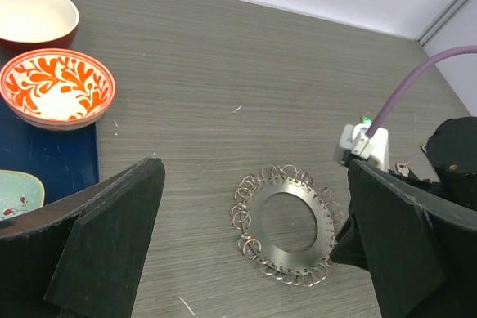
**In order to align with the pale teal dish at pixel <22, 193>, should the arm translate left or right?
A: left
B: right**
A

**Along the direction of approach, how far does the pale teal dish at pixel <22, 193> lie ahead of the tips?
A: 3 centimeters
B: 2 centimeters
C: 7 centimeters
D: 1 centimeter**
C

